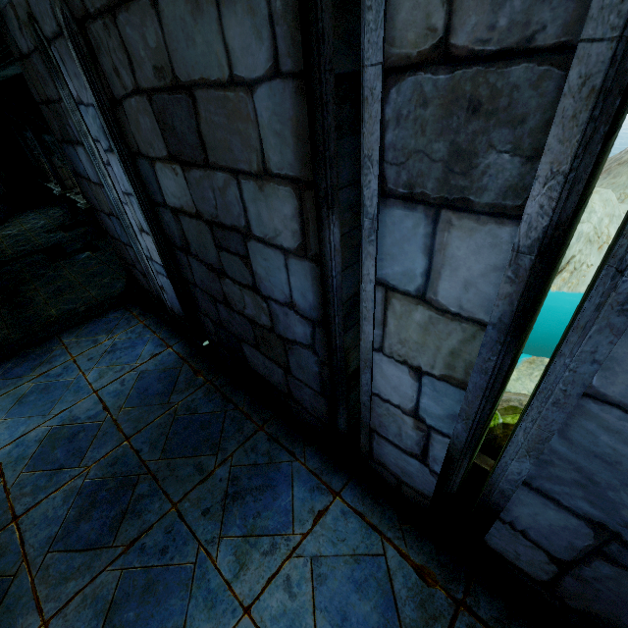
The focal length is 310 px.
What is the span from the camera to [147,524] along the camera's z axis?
9.25 feet

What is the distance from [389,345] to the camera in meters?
1.87

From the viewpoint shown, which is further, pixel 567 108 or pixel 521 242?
pixel 521 242

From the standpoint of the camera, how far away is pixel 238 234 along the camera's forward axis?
242cm

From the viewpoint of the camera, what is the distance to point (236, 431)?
3488 millimetres

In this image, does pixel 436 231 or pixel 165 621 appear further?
pixel 165 621

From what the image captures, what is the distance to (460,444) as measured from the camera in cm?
185

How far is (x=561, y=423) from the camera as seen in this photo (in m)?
1.34

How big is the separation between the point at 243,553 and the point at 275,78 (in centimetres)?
329

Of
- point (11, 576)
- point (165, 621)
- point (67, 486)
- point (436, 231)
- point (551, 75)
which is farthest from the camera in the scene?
point (67, 486)

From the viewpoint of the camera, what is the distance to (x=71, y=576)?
2.56 metres

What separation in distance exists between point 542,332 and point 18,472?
30.3 m

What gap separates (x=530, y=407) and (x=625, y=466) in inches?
14.3

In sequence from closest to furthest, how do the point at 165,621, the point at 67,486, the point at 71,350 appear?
the point at 165,621, the point at 67,486, the point at 71,350

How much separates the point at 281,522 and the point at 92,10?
4193 millimetres

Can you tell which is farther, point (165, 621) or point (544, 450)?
point (165, 621)

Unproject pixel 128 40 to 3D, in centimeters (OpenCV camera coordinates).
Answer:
(-125, -184, 211)

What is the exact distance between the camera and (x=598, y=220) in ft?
72.4

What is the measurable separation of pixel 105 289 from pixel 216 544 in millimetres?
7542

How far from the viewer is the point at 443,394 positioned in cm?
178

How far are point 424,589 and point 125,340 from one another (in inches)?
192

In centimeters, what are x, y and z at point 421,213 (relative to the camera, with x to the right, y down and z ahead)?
(45, -42, 132)

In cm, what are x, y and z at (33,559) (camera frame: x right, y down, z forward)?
(-239, 210, 268)
